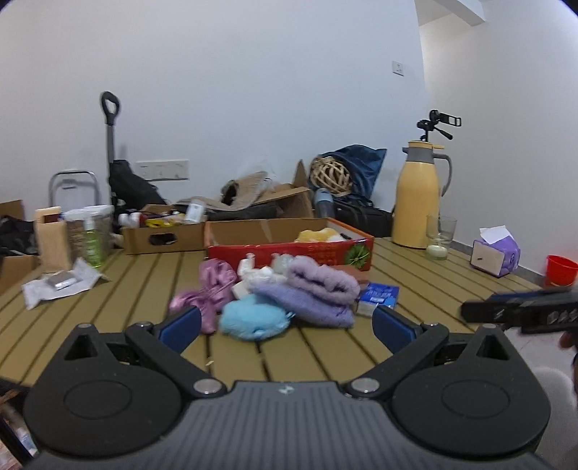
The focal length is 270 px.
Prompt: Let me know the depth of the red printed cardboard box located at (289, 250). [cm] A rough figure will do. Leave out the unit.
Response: 48

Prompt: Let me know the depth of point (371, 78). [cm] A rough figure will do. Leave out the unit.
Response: 127

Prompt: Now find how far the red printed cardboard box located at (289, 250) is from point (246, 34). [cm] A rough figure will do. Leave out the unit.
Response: 119

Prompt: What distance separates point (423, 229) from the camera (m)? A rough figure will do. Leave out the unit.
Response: 0.69

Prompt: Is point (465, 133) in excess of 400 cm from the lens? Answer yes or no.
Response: no

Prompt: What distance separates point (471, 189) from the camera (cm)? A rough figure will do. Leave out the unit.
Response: 203

